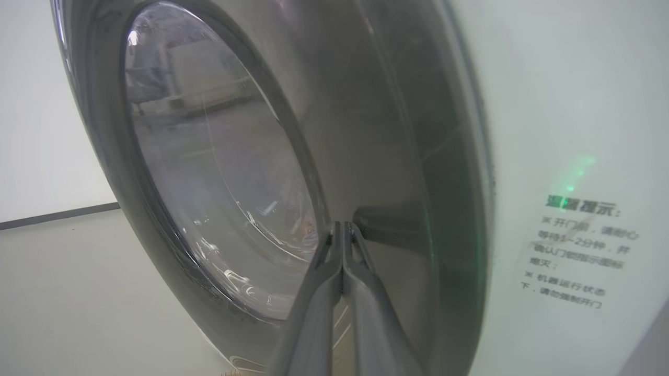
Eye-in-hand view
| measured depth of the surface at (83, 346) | 0.608 meters |
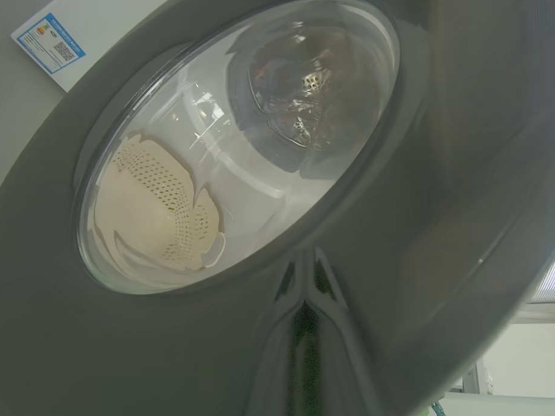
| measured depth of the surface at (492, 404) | 1.087 meters |
